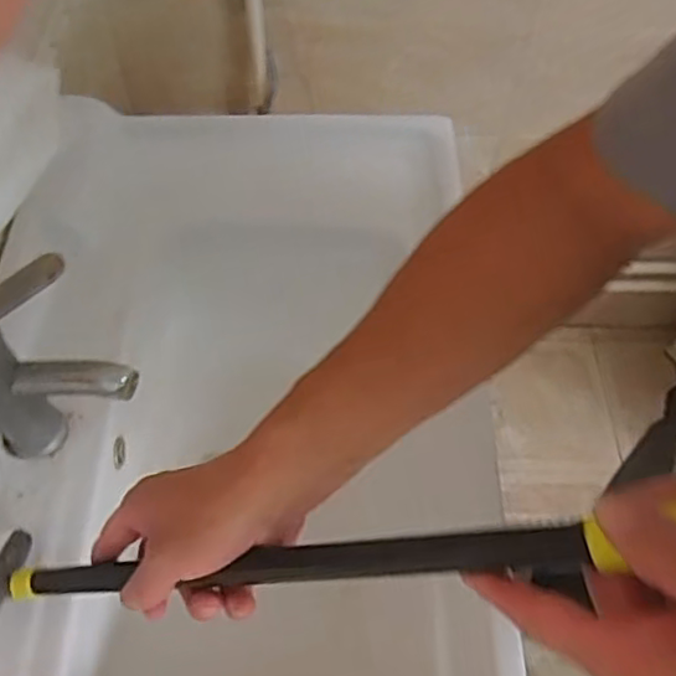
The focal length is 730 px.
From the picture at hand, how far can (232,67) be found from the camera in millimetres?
1120

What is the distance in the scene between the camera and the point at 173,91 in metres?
1.16

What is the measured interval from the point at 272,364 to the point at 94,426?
20.1 centimetres

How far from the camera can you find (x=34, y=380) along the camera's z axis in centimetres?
54.7

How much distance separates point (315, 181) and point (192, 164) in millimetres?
136

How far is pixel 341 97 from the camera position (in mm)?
1111

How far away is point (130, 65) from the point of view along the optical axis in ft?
3.57

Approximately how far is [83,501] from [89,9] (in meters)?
0.70

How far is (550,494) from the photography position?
1.50m

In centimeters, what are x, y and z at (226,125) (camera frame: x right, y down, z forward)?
(-13.2, -24.7, 80.9)

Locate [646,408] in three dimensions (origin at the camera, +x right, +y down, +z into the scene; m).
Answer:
(0.637, 0.133, 1.629)

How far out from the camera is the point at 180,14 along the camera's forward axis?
3.300 ft

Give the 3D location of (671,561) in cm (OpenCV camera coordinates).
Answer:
(11.6, 7.7, 28.2)

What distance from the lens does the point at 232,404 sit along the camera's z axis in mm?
771

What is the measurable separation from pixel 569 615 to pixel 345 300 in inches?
20.20

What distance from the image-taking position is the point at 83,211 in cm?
72.1
